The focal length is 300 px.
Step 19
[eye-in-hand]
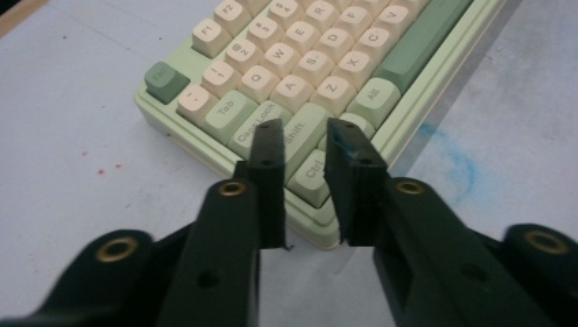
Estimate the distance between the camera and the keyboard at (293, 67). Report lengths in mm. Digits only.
159
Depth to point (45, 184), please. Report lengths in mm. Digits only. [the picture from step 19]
192
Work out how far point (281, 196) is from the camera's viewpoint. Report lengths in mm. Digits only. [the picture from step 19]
84
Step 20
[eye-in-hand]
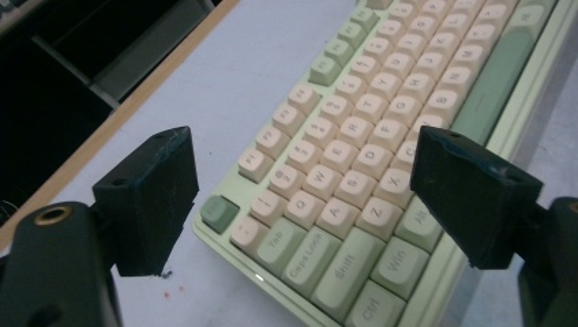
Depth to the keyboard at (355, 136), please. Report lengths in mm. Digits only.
173
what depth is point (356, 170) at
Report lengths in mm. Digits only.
163
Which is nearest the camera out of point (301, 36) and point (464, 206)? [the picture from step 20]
point (464, 206)
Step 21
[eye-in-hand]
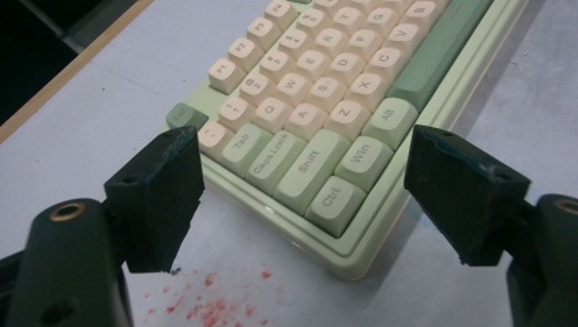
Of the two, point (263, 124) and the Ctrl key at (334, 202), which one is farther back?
point (263, 124)
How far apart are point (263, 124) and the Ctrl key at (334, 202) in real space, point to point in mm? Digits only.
60
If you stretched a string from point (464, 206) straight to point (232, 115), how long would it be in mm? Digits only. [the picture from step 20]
237
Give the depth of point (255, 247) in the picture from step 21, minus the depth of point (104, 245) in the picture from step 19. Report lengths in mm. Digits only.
94
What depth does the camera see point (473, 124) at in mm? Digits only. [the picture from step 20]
149
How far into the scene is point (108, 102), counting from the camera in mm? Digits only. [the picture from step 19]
216
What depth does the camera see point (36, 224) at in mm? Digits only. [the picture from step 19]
179
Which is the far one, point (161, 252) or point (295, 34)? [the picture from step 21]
point (295, 34)
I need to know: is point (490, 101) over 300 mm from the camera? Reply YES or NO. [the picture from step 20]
NO.
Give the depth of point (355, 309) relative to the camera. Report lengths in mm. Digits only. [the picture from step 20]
125
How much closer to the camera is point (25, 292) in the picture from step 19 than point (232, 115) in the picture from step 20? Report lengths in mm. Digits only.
126
